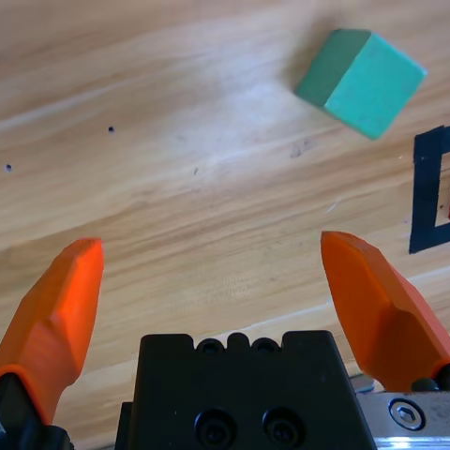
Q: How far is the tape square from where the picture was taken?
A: 27.0cm
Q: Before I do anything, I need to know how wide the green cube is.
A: 5.6cm
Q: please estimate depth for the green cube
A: 18.1cm
